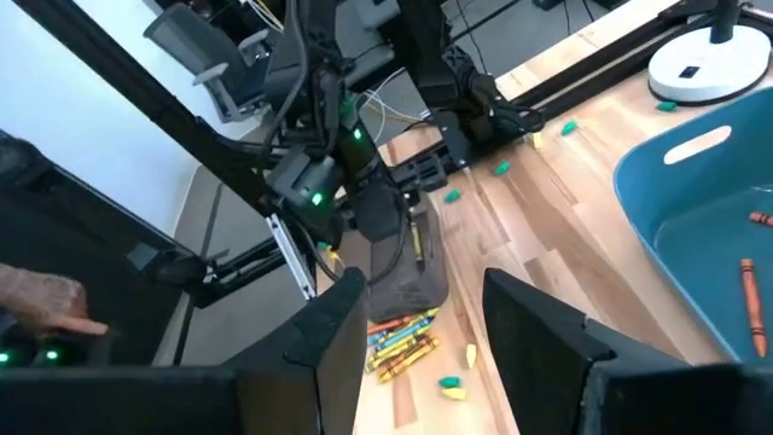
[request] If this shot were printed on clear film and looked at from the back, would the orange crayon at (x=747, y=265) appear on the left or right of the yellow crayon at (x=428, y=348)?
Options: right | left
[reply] left
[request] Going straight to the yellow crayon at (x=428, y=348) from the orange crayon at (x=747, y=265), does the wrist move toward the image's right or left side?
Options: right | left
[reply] left
